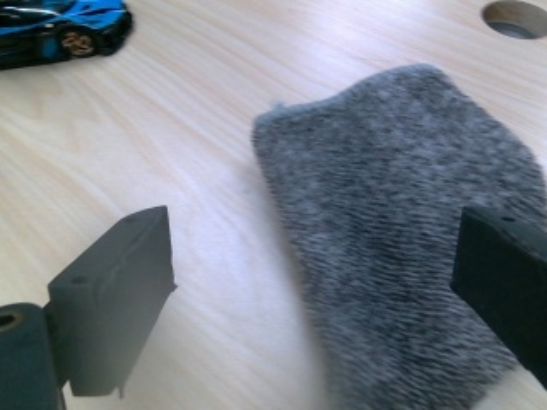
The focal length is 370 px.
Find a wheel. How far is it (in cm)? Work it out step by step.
Location: (76, 38)
Endpoints: (60, 43), (94, 43)
Size in the image = 94 − 60 = 34 px
Real size ≈ 2.1 cm
Distance = focal length × real size ÷ size in the image = 370 × 2.1 ÷ 34 = 22.9 cm
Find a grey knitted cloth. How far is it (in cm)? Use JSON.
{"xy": [390, 154], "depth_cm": 16.4}
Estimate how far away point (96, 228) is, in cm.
18.0
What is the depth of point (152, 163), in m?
0.201
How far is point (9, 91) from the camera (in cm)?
23.6
